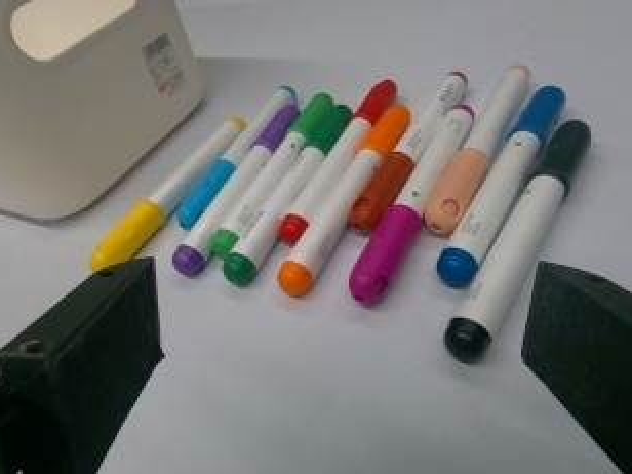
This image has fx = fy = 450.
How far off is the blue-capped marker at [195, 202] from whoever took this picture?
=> ~240 mm.
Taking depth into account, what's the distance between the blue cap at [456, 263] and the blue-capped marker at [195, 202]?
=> ~138 mm.
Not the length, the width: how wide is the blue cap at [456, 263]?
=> ~15 mm.
